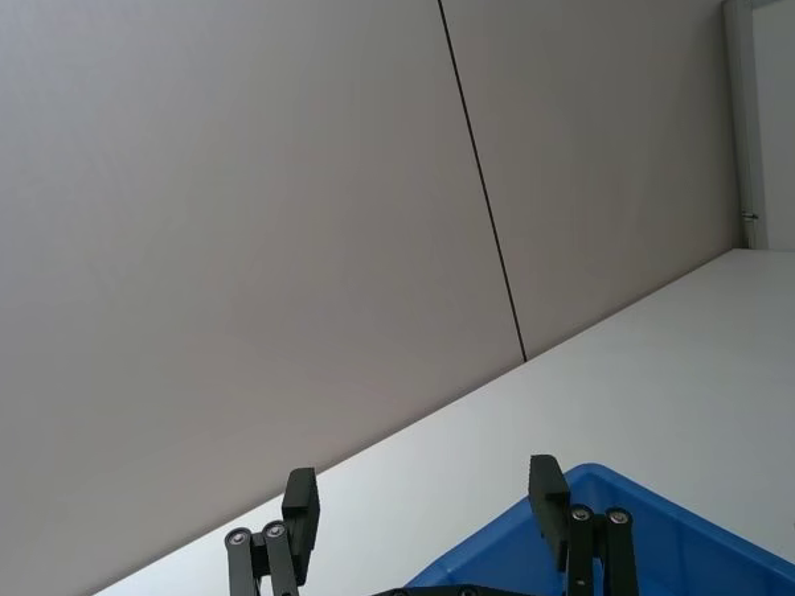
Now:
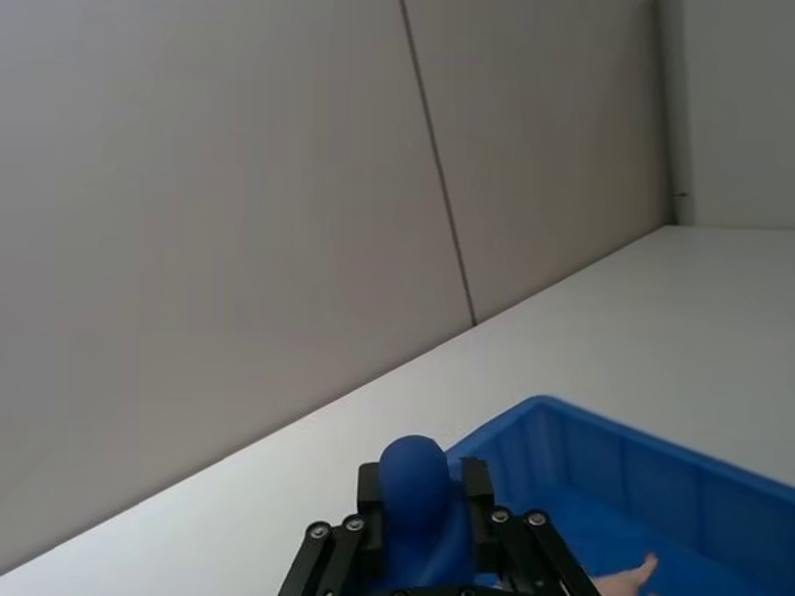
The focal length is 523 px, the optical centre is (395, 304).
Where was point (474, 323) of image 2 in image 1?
[524, 358]
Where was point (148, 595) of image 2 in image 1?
out of view
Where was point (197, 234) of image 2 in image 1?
[245, 280]
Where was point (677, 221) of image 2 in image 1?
[748, 245]
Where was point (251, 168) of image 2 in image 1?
[297, 213]
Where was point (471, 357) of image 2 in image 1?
[521, 398]
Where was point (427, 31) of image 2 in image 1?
[475, 64]
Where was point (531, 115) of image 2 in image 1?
[584, 142]
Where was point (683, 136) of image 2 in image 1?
[754, 155]
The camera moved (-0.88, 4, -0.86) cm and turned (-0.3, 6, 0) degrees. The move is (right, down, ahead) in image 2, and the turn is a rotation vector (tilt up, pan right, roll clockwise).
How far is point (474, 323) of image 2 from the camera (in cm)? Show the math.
In image 1: (524, 358)
Lens distortion: small
Corrected for the turn = (524, 358) rotated by (0.3, -6, 0) degrees = (467, 354)
Parallax in y = 354 - 323 = 31 px
Pixels from centre = 354 - 304 = 50 px
Depth = (focal length * move down - pixels from centre * move ahead) / parallax = (523 * 4 - 50 * (-0.86)) / 31 = (2092 - (-43)) / 31 = 2135 / 31 = 68.9 cm
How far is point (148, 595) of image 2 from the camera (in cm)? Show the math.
In image 1: out of view, so can't triangulate
Estimated depth: about 37.3 cm
